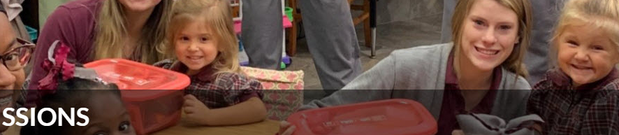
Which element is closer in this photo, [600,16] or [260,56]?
[600,16]

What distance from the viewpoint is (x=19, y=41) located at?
1814 millimetres

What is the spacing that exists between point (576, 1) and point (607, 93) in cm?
25

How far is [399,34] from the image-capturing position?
20.8ft

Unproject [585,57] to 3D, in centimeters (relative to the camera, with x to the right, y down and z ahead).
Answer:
(63, -2, 283)

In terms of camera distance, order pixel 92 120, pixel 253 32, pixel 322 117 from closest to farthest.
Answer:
pixel 92 120, pixel 322 117, pixel 253 32

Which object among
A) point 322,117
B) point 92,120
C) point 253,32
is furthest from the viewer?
point 253,32

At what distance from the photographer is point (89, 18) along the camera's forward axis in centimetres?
343

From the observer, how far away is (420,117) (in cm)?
240

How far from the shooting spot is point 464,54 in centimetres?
290

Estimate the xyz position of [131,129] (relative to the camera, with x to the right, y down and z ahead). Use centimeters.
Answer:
(-30, 10, 210)

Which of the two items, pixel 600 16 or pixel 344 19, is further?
pixel 344 19

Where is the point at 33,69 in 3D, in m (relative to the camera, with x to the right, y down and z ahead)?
(-0.71, 0.01, 3.20)

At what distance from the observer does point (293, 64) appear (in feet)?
18.7

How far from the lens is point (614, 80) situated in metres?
2.83

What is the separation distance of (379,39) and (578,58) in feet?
11.1

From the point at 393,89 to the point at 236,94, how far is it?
0.38 meters

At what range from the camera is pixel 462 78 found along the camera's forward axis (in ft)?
9.57

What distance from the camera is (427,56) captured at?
9.65 feet

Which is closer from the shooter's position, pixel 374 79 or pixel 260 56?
pixel 374 79

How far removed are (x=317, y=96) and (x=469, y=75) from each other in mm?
1582

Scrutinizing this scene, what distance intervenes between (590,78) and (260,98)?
78cm

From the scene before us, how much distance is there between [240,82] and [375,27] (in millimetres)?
3000
